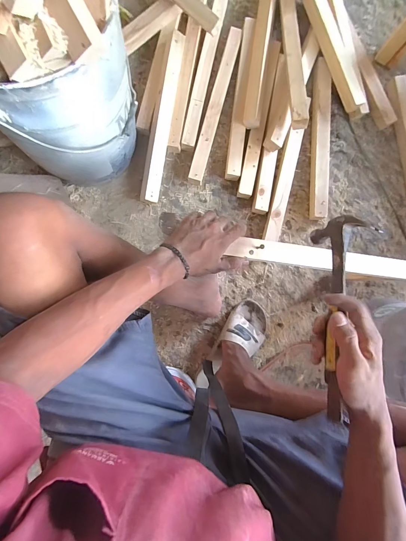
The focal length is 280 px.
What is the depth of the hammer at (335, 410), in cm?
36.1
